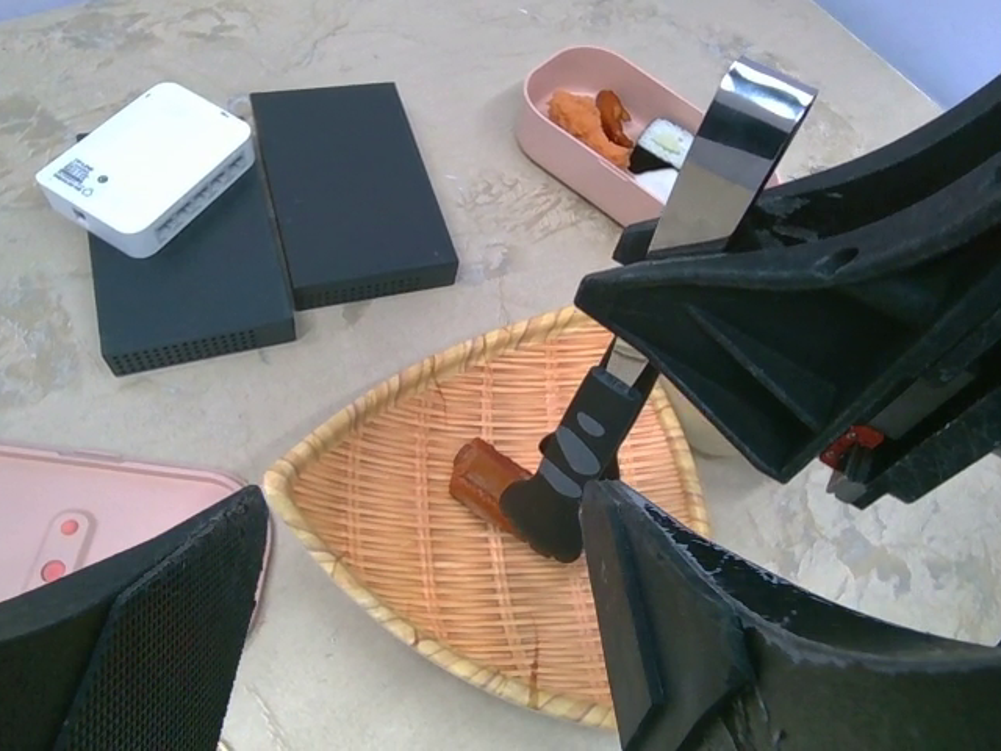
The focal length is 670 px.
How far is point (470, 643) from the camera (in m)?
0.310
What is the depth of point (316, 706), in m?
0.309
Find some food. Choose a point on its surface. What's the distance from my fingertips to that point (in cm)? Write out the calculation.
Where the fingertips would meet: at (435, 492), depth ≈ 14.8 cm
Food: at (487, 470), depth ≈ 35.2 cm
Ahead = object depth - fingertip depth = 35.2 - 14.8 = 20.4 cm
Right of the fingertips ≈ 1.6 cm
Down from the fingertips ≈ 2.2 cm
Total distance = sqrt(ahead^2 + right^2 + down^2) = sqrt(20.4^2 + 1.6^2 + 2.2^2) = 20.6 cm
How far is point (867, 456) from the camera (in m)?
0.168
